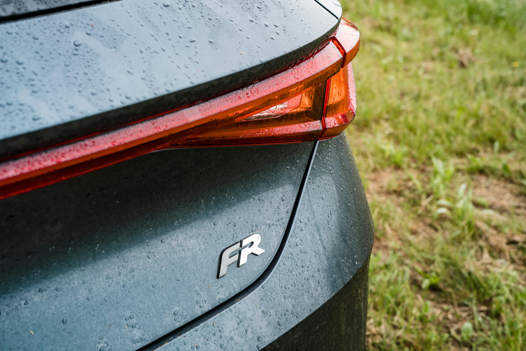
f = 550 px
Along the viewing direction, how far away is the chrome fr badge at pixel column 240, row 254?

about 72.3 centimeters

